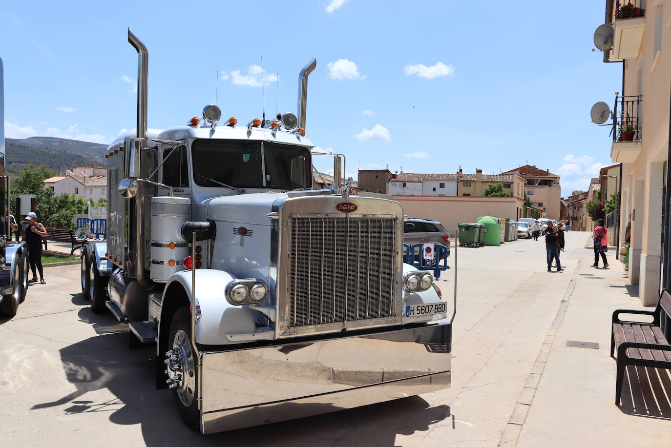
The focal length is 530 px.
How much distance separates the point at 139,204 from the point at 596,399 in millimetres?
5043

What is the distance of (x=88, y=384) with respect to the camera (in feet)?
17.6

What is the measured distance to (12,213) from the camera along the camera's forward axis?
75.4ft

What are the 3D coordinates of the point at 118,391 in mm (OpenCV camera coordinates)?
(-2126, 1643, 5207)

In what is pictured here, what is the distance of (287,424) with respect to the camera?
14.6 feet

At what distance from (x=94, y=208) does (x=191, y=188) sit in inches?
447

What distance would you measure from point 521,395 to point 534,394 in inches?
5.1

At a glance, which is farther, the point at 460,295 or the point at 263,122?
the point at 460,295

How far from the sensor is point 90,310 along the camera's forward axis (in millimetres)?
9008

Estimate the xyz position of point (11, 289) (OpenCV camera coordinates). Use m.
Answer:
(-4.81, 0.98, 7.89)

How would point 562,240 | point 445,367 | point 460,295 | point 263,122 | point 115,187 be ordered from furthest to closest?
point 562,240 > point 460,295 > point 115,187 > point 263,122 > point 445,367

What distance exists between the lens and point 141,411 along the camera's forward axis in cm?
468

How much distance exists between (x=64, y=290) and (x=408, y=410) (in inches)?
342

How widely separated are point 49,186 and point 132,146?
4606 centimetres

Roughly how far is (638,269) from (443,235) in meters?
7.55

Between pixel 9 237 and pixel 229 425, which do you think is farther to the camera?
pixel 9 237

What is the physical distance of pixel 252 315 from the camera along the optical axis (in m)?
3.99

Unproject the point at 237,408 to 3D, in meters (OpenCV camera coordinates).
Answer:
(-0.70, 1.32, 3.80)

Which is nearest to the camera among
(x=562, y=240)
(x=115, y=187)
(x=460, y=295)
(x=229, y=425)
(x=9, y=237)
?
(x=229, y=425)

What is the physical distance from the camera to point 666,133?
8320mm

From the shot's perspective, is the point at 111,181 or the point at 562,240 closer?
the point at 111,181

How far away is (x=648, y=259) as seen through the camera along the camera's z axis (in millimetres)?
9953

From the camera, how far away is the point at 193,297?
388cm
